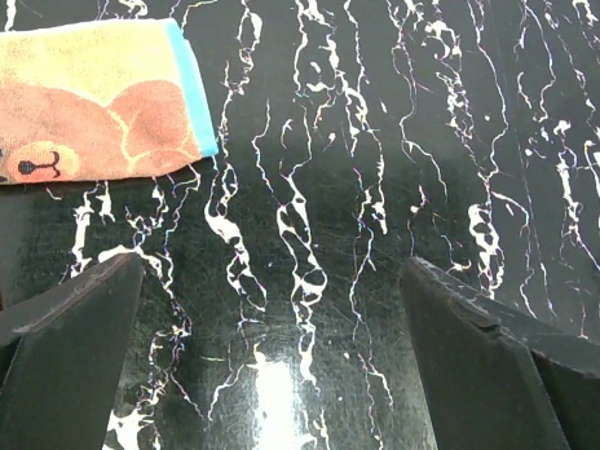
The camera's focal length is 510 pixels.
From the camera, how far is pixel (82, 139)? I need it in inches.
It's about 13.6in away.
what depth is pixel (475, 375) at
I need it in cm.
It's about 10.0cm away.
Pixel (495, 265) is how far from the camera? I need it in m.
I'd say 0.422m.
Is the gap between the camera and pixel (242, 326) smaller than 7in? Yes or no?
no
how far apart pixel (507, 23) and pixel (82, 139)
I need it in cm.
Just about 42.5cm.
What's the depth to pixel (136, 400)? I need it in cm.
Depth: 32.5cm.
